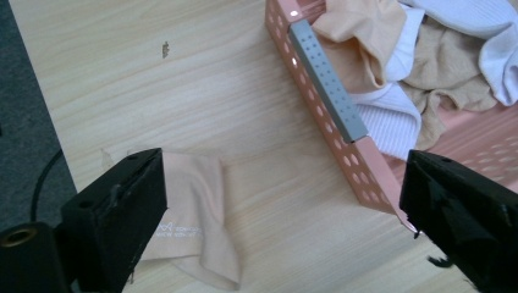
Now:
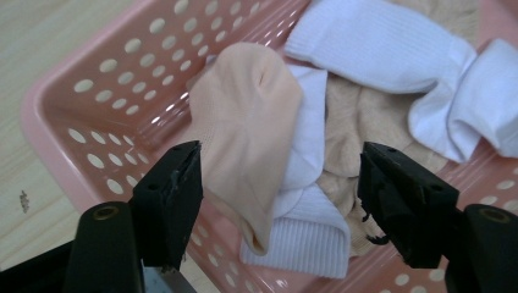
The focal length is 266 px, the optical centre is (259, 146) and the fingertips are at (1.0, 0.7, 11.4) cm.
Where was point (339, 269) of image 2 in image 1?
[407, 151]
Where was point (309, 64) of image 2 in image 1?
[411, 6]
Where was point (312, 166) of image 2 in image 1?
[403, 66]
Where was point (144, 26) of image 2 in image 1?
out of view
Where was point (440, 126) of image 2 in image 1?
[499, 70]
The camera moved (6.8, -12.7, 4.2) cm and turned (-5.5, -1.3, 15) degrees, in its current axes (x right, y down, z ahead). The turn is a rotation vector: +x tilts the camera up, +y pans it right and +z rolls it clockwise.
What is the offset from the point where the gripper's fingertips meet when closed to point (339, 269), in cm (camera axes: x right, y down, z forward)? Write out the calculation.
Match in image 1: (407, 151)
Lens distortion: small
With the camera's turn undone = (407, 151) rotated by (5.5, 1.3, -15) degrees = (409, 85)
Disparity in y = 85 - 269 = -184 px
Pixels from centre = 85 - 146 = -61 px
Depth = (focal length × move down - pixels from centre × move ahead) / disparity = (266 × (-12.7) - (-61) × 4.2) / (-184) = (-3378.2 - (-256.2)) / (-184) = -3122 / (-184) = 17.0 cm
Right of the camera = (x - centre x) × depth / focal length = (339 - 259) × 17.0 / 266 = 5.1 cm
Down from the camera = (y - centre y) × depth / focal length = (269 - 146) × 17.0 / 266 = 7.9 cm
From the fingertips = (right, down, depth) - fingertips = (5.1, 7.9, 17.0) - (1.0, 0.7, 11.4) = (4.1, 7.2, 5.6) cm
Between the fingers? no
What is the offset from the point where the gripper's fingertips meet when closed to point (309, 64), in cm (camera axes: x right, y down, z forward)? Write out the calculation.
Match in image 1: (411, 6)
Lens distortion: small
With the camera's turn undone = (411, 6) rotated by (5.5, 1.3, -15) degrees = (381, -69)
Disparity in y = -69 - 64 = -133 px
Pixels from centre = -69 - 146 = -215 px
Depth = (focal length × move down - pixels from centre × move ahead) / disparity = (266 × (-12.7) - (-215) × 4.2) / (-133) = (-3378.2 - (-903)) / (-133) = -2475.2 / (-133) = 18.6 cm
Right of the camera = (x - centre x) × depth / focal length = (309 - 259) × 18.6 / 266 = 3.5 cm
Down from the camera = (y - centre y) × depth / focal length = (64 - 146) × 18.6 / 266 = -5.7 cm
From the fingertips = (right, down, depth) - fingertips = (3.5, -5.7, 18.6) - (1.0, 0.7, 11.4) = (2.5, -6.4, 7.2) cm
Between the fingers? no
